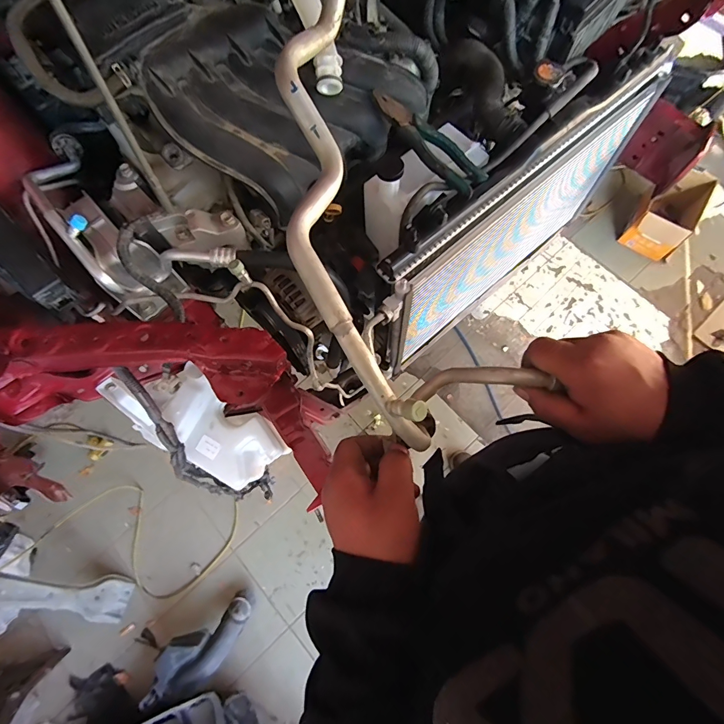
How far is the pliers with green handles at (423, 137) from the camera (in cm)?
56.7
